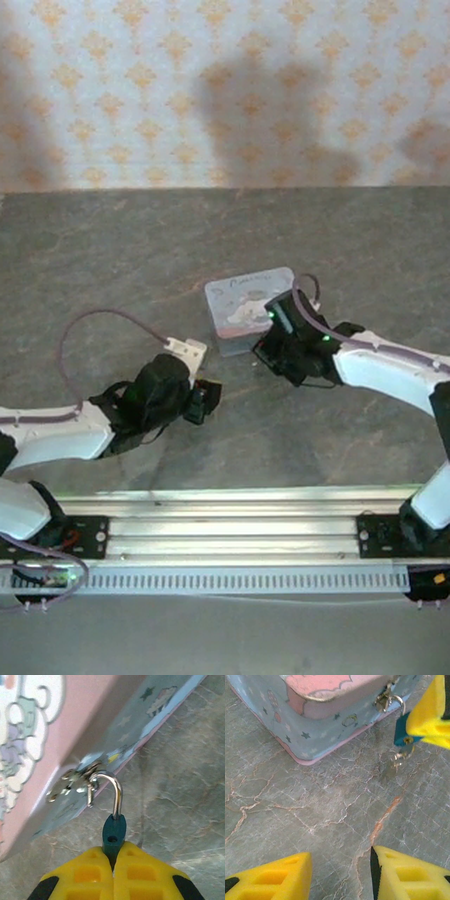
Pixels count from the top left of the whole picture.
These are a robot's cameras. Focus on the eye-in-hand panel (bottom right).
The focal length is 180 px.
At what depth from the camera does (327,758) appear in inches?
6.87

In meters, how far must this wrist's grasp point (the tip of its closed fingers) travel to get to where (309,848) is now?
0.052

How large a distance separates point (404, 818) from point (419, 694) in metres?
0.182

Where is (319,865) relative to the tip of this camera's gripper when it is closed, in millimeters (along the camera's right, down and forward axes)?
(-15, 23, 42)

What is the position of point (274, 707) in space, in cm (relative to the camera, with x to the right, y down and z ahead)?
(-4.4, -5.5, 12.8)

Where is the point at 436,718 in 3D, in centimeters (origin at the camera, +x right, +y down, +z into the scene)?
(5.7, -4.0, 10.6)

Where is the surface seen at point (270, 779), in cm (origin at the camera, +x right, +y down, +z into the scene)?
(-5.6, -0.6, 15.3)

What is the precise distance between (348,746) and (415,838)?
0.107 m

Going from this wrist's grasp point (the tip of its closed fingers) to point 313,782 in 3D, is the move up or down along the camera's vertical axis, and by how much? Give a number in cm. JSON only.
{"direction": "up", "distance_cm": 3.9}

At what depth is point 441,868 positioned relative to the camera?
68 millimetres

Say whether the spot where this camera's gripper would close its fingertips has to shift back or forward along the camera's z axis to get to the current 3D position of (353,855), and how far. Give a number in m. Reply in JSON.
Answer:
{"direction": "forward", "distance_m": 0.050}

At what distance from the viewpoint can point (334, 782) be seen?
16.6 centimetres

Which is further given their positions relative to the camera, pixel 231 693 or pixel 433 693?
pixel 231 693

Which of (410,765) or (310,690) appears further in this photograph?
(410,765)

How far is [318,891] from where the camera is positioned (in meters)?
0.128

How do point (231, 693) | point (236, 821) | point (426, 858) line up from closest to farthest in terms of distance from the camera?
point (236, 821), point (426, 858), point (231, 693)

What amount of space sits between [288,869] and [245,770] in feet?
0.357

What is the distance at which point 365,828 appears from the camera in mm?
155

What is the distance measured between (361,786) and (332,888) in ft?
0.284

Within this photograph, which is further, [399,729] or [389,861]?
[399,729]

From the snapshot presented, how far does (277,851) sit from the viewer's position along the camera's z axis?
0.133 m

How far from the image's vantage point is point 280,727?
14.2cm

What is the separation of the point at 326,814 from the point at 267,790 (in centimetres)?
5.2

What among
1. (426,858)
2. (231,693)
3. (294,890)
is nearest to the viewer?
(294,890)

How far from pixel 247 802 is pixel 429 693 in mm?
149

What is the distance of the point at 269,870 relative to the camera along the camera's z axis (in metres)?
0.071

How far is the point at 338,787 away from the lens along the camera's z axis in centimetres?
16.5
